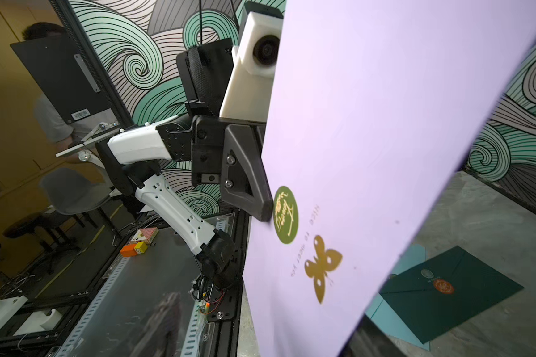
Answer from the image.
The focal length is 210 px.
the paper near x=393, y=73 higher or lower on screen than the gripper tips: higher
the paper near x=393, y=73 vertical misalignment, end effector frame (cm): up: 8.7
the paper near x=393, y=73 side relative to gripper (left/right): right
